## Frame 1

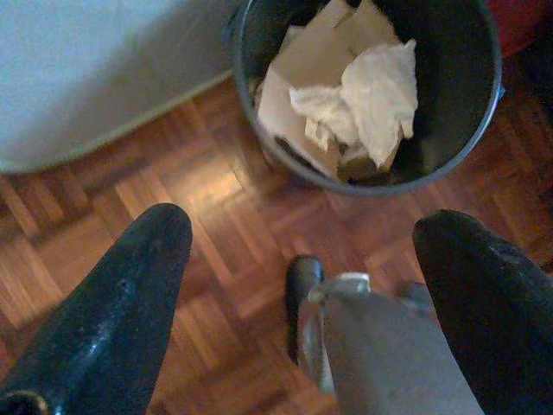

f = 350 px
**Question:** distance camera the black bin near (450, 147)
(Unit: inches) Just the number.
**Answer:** 15.4

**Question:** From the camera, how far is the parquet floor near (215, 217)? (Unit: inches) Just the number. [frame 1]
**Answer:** 25.0

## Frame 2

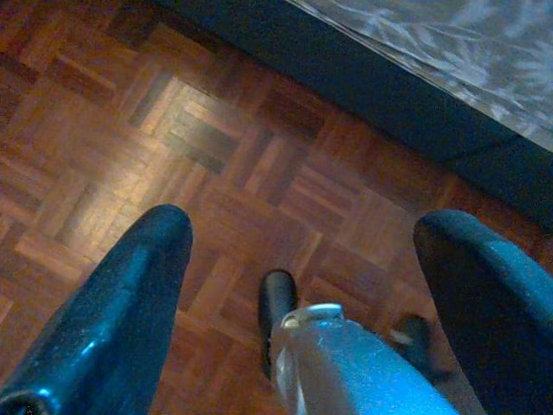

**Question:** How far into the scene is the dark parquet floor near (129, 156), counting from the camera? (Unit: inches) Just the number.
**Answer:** 24.5

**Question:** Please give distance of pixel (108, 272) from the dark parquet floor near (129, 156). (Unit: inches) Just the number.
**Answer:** 24.2

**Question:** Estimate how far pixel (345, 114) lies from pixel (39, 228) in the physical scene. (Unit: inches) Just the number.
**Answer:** 23.1

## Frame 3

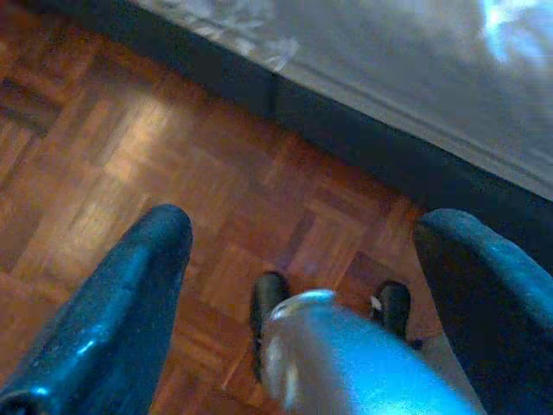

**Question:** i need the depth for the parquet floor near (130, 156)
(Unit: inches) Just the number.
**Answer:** 25.9

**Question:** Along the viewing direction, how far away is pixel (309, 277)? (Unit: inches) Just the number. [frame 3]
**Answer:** 25.9

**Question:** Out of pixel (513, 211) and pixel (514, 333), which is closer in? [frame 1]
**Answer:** pixel (514, 333)

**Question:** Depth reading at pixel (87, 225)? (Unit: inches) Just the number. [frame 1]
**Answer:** 24.3

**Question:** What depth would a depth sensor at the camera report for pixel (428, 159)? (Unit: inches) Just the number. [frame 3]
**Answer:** 18.6

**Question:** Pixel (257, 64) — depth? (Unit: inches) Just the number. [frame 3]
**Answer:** 18.1

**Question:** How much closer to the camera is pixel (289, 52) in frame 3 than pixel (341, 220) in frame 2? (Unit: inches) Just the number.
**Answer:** 10.3

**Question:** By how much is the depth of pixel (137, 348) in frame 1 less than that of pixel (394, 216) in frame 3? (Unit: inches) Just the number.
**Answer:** 24.0

